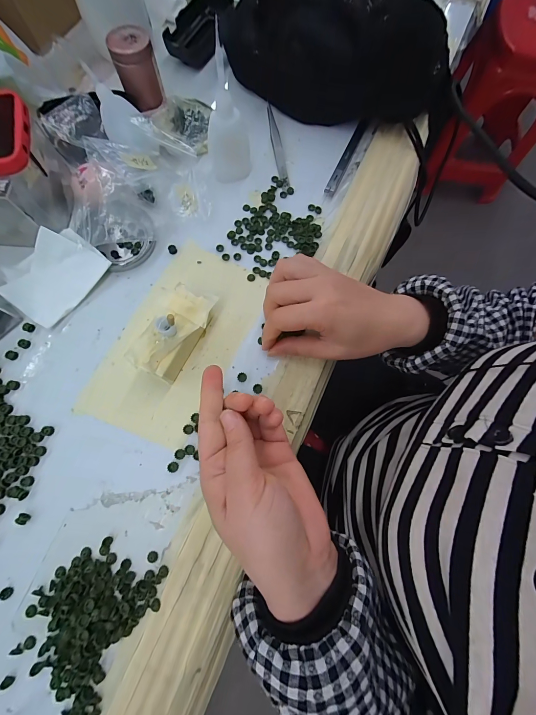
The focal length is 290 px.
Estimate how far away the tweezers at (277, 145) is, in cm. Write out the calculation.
Edges: (268, 103), (286, 187)
Actual size across the view ≈ 10.2 cm
Size in the image = √((286 − 268)² + (187 − 103)²) = 86 px
Distance = focal length × actual size ÷ size in the image = 290 × 10.2 ÷ 86 = 34.4 cm
